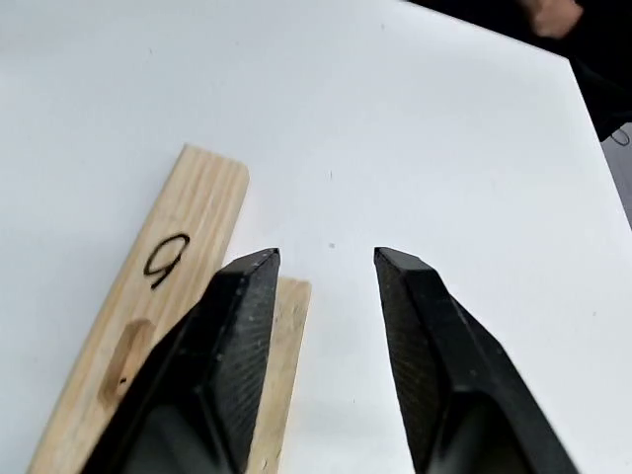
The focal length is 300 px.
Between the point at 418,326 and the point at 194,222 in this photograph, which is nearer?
the point at 418,326

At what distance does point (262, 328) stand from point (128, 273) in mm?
100

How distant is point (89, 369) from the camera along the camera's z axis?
0.123 m

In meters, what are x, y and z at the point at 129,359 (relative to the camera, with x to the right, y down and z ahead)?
(-0.081, 0.048, 0.127)

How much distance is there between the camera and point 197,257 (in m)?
0.152

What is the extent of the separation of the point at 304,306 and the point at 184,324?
0.314 ft

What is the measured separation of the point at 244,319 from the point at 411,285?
0.038m

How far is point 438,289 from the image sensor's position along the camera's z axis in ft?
0.222

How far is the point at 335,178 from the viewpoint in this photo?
0.723 feet

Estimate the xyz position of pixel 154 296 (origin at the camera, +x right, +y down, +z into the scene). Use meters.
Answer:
(-0.078, 0.023, 0.140)

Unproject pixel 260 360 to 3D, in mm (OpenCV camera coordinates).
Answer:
(-15, 28, 74)

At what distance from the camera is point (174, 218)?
0.158 m

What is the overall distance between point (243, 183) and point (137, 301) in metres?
0.084

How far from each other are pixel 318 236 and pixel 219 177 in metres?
0.069

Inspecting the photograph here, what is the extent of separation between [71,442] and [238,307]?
0.357 feet

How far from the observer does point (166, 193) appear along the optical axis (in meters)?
0.162

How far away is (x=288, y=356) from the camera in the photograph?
0.141 meters

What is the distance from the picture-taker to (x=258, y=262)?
7.8 cm

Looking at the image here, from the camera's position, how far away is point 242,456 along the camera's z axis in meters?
0.065
